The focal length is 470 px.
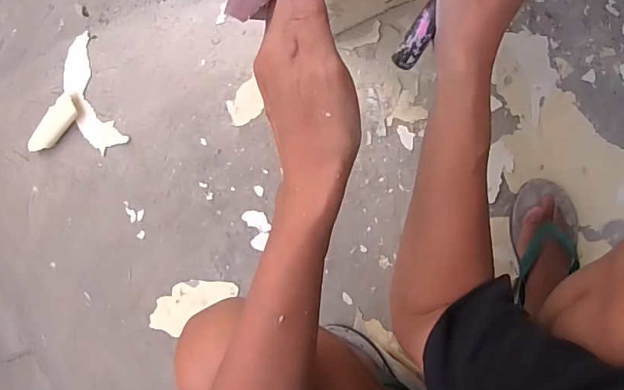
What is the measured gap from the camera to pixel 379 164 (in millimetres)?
618

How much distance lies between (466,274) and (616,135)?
436mm

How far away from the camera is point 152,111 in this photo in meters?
0.635

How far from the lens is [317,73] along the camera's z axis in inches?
8.95

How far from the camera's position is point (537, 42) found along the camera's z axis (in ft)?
1.896

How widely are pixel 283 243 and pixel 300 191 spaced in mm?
32

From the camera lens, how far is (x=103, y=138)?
644 millimetres

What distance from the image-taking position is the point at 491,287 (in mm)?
329

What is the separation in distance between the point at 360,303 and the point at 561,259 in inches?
11.10

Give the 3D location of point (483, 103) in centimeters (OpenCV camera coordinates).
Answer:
(11.1, -5.6, 28.5)

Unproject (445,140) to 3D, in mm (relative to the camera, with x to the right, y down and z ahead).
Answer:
(87, -34, 297)

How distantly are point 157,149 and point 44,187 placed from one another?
0.692ft

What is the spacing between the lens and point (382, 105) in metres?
0.609

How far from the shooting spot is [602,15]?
56.4 cm

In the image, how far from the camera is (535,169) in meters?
0.601

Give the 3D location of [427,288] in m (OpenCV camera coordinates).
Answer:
(0.085, 0.071, 0.340)

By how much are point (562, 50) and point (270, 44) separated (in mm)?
514
